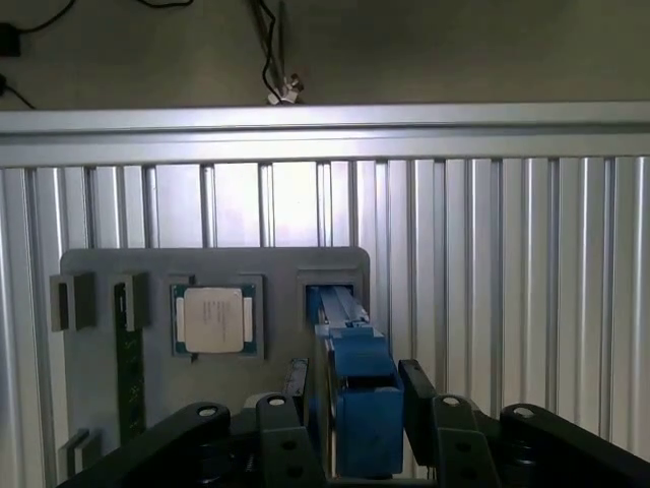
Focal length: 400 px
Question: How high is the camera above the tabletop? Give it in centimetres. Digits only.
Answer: 27.3

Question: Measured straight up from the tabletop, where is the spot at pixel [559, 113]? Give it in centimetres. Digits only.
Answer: 0.0

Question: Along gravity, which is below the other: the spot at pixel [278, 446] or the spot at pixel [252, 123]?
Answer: spot at pixel [252, 123]

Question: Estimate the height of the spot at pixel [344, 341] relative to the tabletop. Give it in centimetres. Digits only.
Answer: 14.5

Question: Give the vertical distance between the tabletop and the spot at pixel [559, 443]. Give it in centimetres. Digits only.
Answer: 18.9

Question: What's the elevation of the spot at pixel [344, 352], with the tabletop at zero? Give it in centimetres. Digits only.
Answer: 15.1

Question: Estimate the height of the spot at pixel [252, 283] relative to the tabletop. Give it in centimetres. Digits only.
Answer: 1.7

